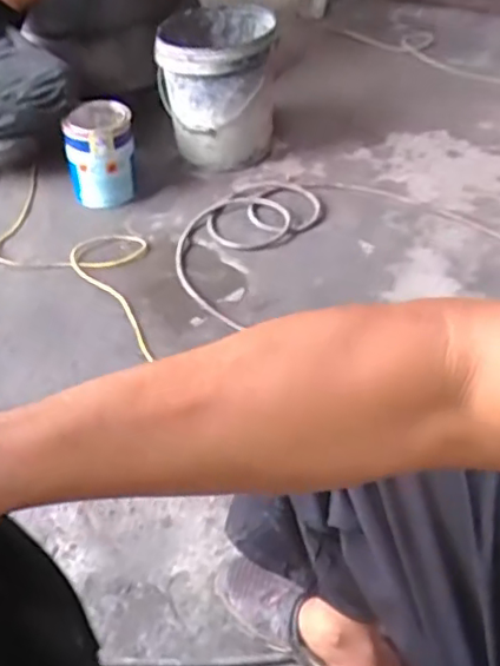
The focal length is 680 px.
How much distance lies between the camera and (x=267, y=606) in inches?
33.71

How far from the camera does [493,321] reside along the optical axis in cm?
31.4

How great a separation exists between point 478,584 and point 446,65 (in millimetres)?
2002

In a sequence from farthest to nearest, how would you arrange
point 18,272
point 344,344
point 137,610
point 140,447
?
point 18,272 → point 137,610 → point 344,344 → point 140,447

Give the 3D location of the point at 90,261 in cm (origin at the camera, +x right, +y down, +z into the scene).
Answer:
(-36.5, -16.0, 155.9)

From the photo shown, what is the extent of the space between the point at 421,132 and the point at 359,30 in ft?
2.27

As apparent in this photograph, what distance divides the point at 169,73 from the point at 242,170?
0.28 meters

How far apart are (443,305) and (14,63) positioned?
157.9 cm

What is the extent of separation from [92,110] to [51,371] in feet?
2.42

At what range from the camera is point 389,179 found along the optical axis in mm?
1751

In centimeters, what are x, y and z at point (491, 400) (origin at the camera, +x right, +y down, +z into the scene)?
(10.6, 3.1, 31.0)

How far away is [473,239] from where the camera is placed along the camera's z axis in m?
1.59

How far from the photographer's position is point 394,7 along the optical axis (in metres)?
2.54

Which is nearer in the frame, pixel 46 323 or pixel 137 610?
pixel 137 610

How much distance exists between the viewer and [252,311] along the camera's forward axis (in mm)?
1462

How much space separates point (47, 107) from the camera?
5.318ft

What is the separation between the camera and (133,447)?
27.6 cm

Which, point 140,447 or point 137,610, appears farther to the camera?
point 137,610

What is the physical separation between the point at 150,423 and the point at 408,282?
1.28 meters

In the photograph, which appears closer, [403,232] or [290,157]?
[403,232]

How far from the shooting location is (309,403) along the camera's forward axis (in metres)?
0.30

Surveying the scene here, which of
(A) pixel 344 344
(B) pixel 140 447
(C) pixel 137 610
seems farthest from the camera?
(C) pixel 137 610

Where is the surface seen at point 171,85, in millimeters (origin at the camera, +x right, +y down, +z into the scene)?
(-195, -592, 1735)
